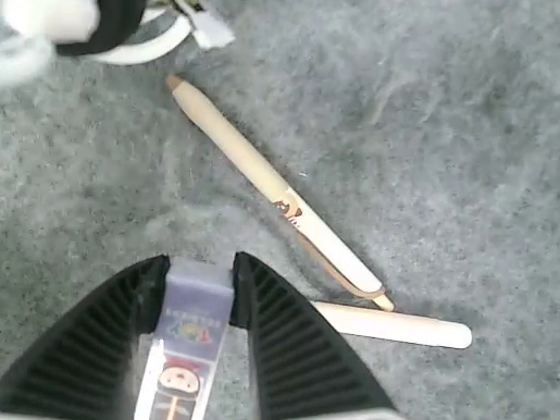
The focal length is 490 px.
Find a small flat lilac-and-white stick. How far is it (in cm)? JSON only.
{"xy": [181, 365], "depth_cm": 12.3}
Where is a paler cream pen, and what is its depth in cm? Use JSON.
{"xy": [392, 325], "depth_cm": 22.6}
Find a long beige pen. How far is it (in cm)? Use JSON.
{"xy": [262, 180], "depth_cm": 21.2}
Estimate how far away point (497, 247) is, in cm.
22.4
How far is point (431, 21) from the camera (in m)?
0.19
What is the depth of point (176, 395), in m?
0.12
